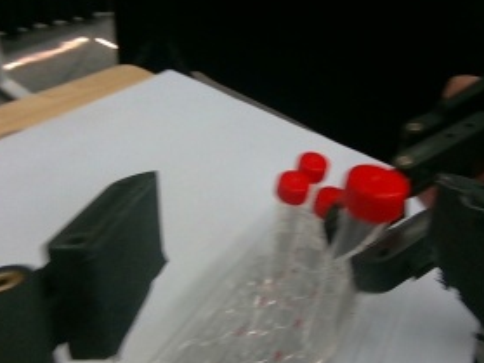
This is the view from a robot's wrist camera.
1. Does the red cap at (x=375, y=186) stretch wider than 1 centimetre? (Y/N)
Y.
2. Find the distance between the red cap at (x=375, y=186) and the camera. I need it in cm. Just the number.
14.7
